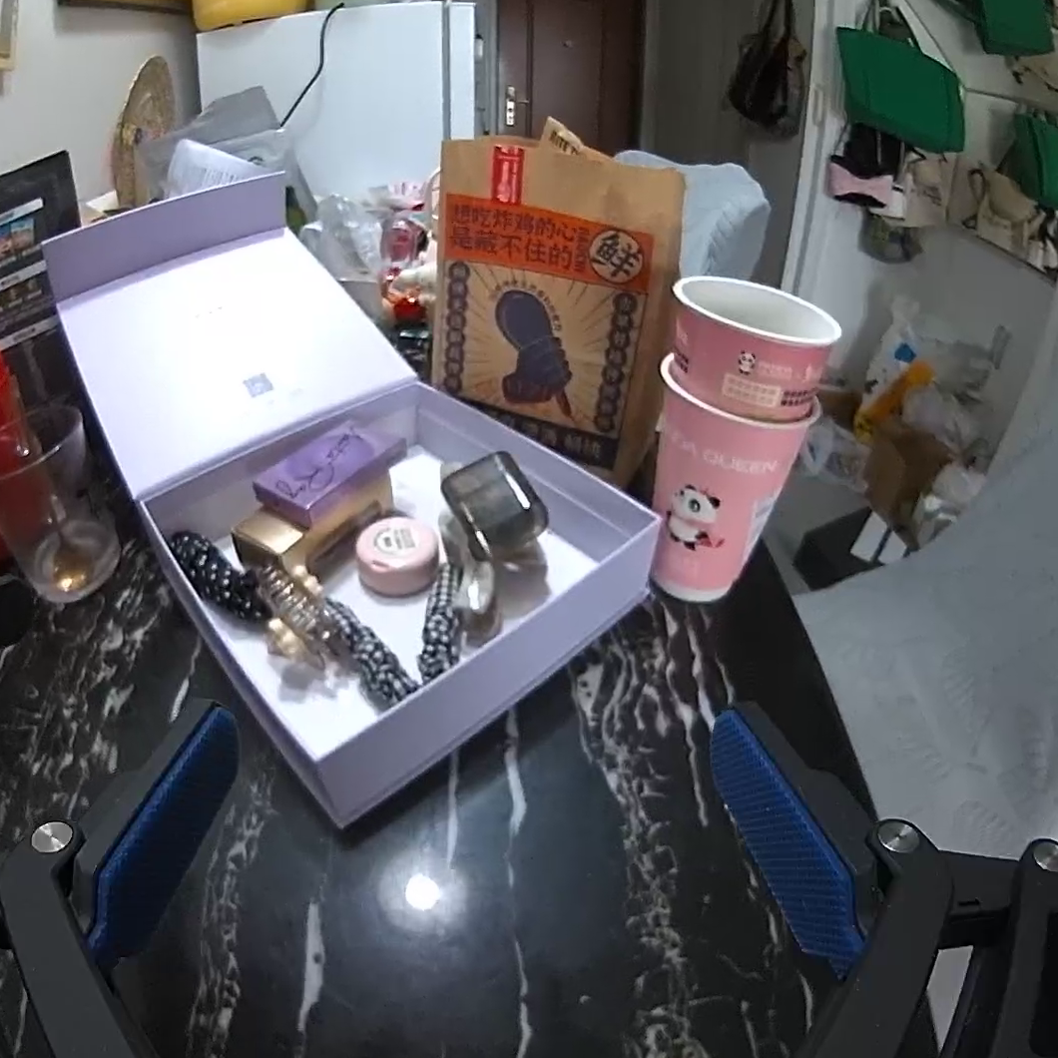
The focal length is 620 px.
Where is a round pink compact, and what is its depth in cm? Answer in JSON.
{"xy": [396, 552], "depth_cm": 34.9}
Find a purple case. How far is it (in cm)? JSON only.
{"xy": [346, 457], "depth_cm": 36.6}
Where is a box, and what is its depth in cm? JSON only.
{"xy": [219, 349], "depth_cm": 40.6}
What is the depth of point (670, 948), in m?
0.202
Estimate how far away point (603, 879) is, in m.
0.229
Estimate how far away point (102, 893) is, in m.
0.060
